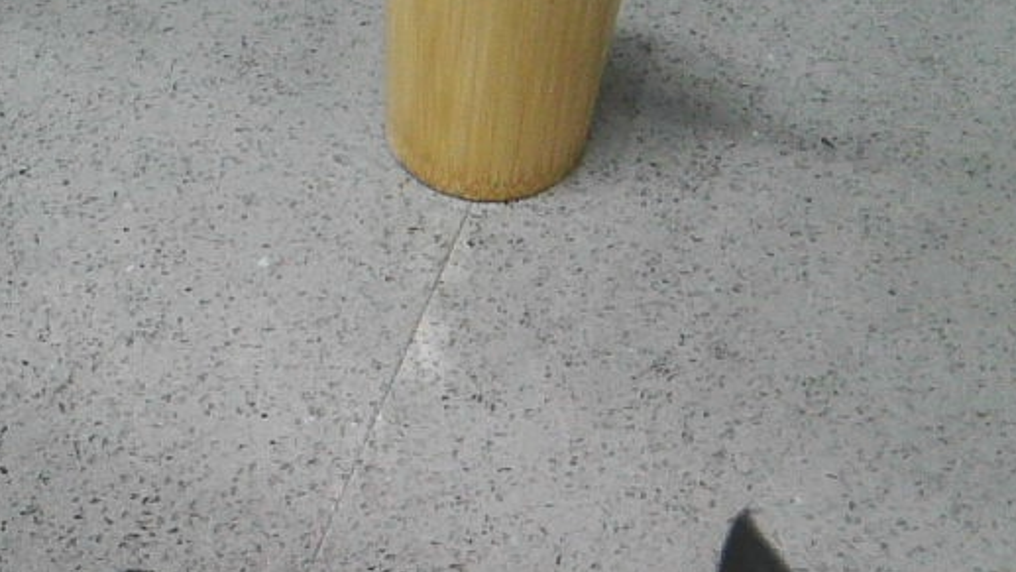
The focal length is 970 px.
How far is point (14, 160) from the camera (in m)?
0.375
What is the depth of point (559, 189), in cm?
37.3
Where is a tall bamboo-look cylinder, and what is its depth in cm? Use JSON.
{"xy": [500, 8], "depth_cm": 29.5}
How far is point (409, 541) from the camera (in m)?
0.294
